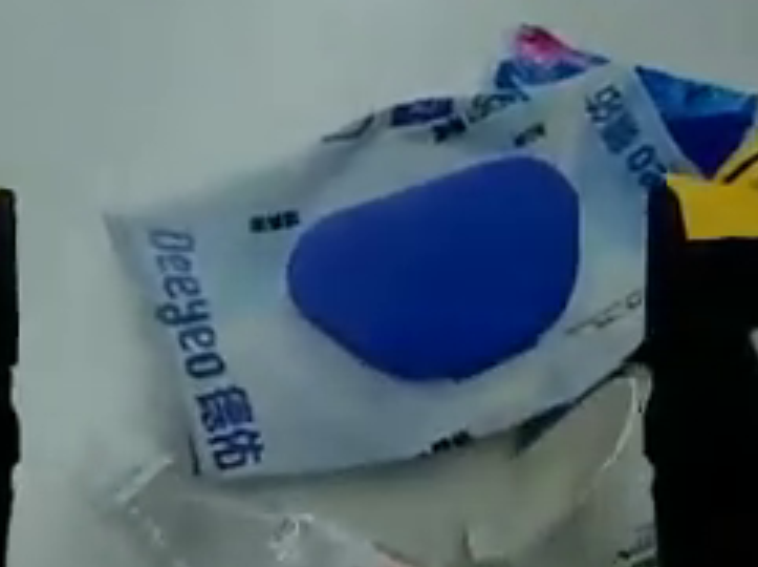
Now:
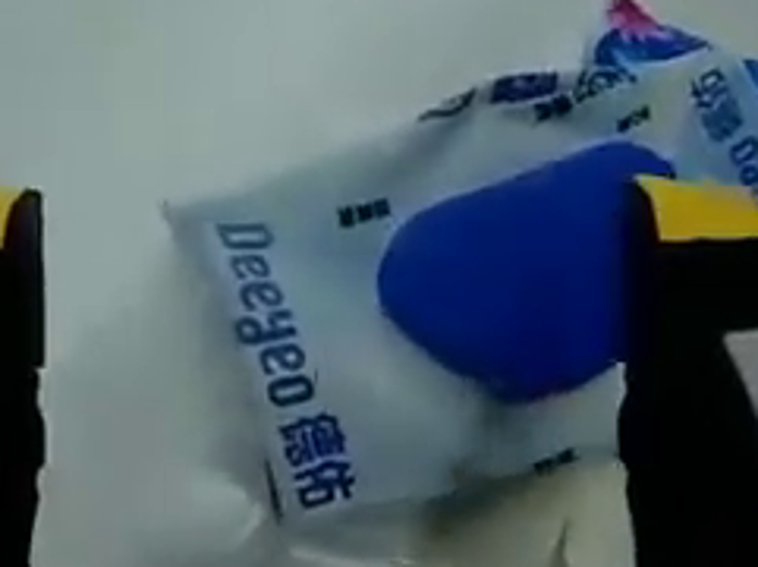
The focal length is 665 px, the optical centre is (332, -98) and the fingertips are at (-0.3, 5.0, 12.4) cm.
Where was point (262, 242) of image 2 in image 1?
[185, 245]
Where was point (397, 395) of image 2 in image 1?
[303, 375]
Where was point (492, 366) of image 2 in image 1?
[392, 354]
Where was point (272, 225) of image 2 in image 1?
[194, 231]
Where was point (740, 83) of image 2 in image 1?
[635, 97]
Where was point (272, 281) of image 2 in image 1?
[191, 276]
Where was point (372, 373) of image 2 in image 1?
[280, 355]
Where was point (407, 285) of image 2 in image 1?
[313, 281]
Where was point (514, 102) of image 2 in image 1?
[412, 125]
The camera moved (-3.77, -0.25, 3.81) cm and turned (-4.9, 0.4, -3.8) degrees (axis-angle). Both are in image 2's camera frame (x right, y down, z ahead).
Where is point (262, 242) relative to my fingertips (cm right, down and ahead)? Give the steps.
Match in image 1: (185, 245)
Lens distortion: too large to triangulate
Depth ~ 17.0 cm
Right of the camera ~ -2.0 cm
Down from the camera ~ 9.6 cm
Offset = (right, down, depth) - fingertips = (-2.0, 9.6, 17.0) - (-0.3, 5.0, 12.4) = (-1.7, 4.6, 4.6) cm
Between the fingers? no
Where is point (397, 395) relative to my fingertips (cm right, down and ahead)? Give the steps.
Match in image 1: (303, 375)
Lens distortion: too large to triangulate
Depth ~ 14.6 cm
Right of the camera ~ 1.8 cm
Down from the camera ~ 13.6 cm
Offset = (right, down, depth) - fingertips = (1.8, 13.6, 14.6) - (-0.3, 5.0, 12.4) = (2.1, 8.6, 2.2) cm
Between the fingers? no
